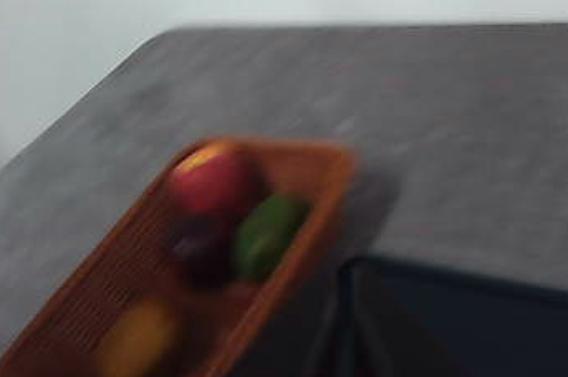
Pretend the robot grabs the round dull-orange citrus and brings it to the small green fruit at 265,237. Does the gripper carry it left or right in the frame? right
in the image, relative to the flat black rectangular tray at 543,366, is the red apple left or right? left
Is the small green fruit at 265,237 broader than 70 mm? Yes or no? No.
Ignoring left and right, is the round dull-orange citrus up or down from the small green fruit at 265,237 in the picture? down
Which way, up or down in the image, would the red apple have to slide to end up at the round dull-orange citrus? down
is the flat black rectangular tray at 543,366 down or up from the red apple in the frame down
